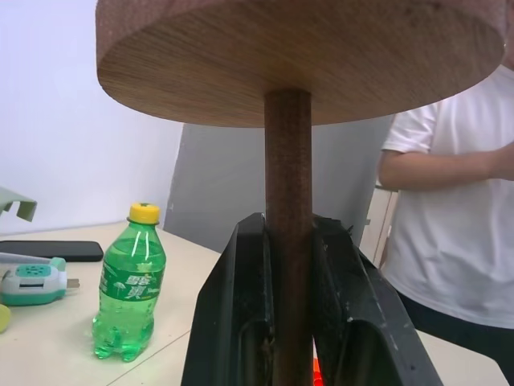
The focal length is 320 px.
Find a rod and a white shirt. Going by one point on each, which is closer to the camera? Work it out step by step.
Rod: at (287, 162), depth ≈ 8.1 cm
White shirt: at (450, 226), depth ≈ 69.4 cm
Compare the depths: 8.1 < 69.4
Closer: rod
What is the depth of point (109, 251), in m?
0.31
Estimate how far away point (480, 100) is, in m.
0.65
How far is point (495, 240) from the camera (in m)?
0.66
